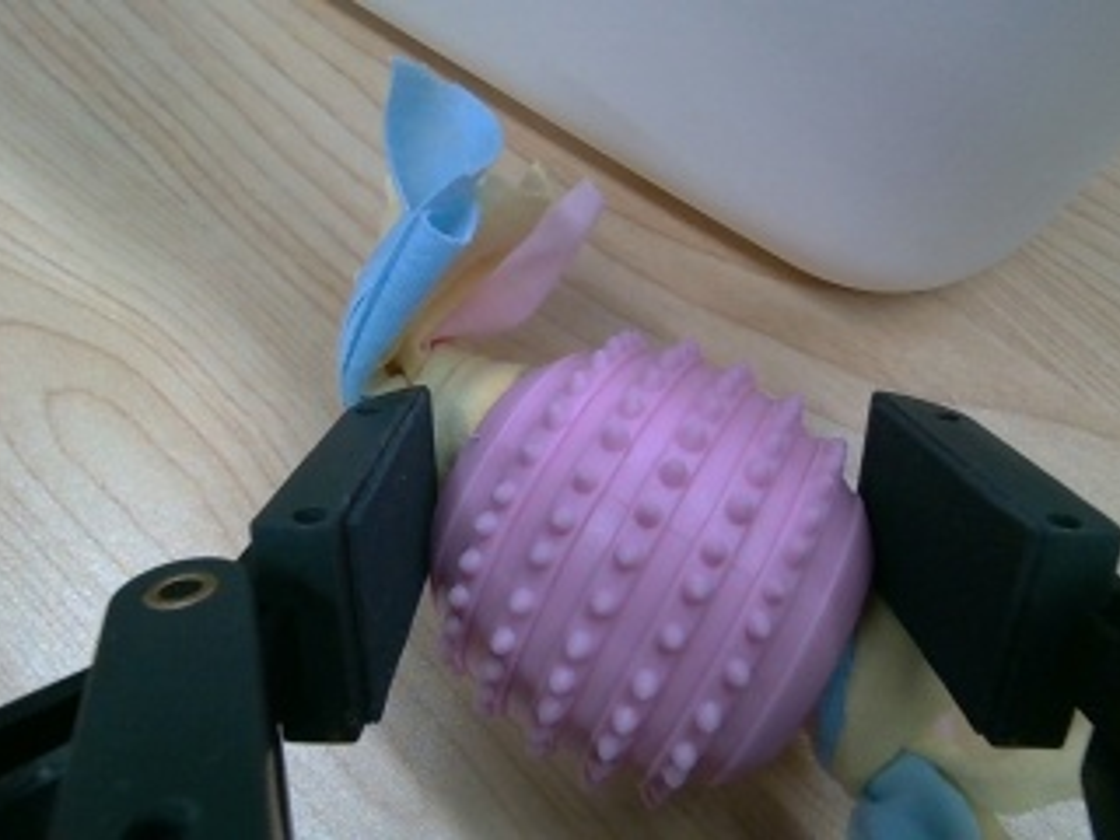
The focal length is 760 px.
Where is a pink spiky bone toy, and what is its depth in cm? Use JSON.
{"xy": [652, 544], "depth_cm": 7.7}
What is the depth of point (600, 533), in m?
0.078
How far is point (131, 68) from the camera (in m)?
0.174
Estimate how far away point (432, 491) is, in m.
0.094
